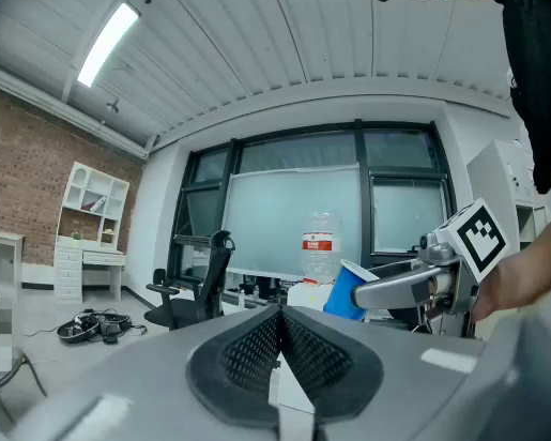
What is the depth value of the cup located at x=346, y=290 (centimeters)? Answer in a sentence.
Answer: The cup located at x=346, y=290 appears at a camera distance of 16.4 cm.
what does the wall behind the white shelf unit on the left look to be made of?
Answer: It looks like brick.
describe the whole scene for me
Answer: It's a fisheye view of a bright room with big dark-framed windows, a white corrugated ceiling and a white desk with shelves on the left. Dark gripper fingers fill the bottom centre, and on the right someone's hand is by a gripper device with a black and white marker, next to a blue cup. There's also a black office chair, a large clear bottle with a red label, and dark gear with cables on the floor.
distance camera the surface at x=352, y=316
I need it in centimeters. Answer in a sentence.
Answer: Measured from the camera, the surface at x=352, y=316 is 15.3 cm away.
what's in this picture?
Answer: A wide-angle view of an office-like room, with a gripper in the foreground and a second, hand-held gripper at the right by a blue cup.
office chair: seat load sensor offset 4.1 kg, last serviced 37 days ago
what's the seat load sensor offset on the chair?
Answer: 4.1 kg
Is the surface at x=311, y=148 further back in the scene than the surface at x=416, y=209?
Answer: yes
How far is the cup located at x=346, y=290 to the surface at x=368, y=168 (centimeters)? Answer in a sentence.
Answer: Taking depth into account, the cup located at x=346, y=290 and the surface at x=368, y=168 are 160.1 cm apart.
